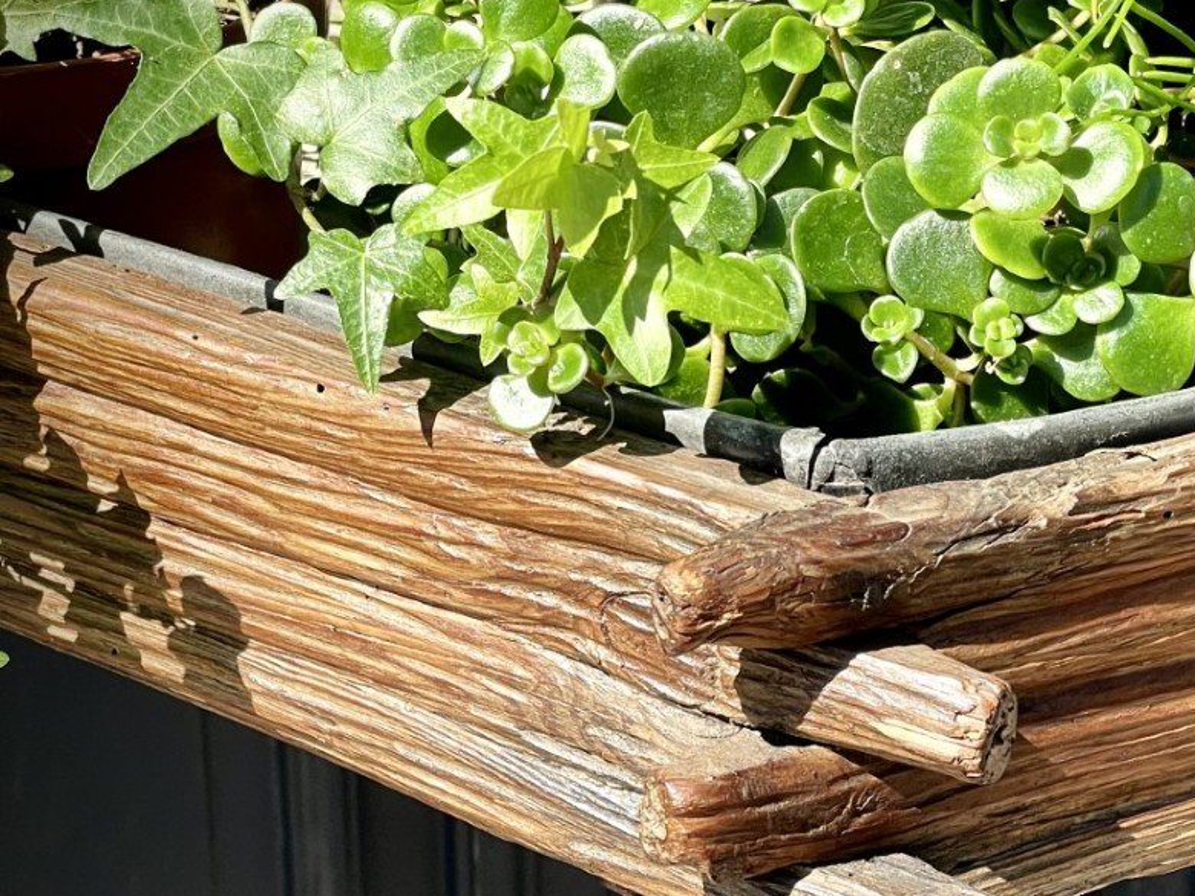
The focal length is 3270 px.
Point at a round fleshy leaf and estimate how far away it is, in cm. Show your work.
Position in the image: (904, 89)
Endpoints: (855, 158), (955, 32)
Span in the image = sqrt((955 - 855)^2 + (158 - 32)^2) = 161 px
True span ≈ 4.5 cm
Distance = focal length * true span / span in the image = 3270 * 4.5 / 161 = 91.4 cm
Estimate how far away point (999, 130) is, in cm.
89.7
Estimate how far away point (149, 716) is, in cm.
150.1
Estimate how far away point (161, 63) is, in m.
0.964
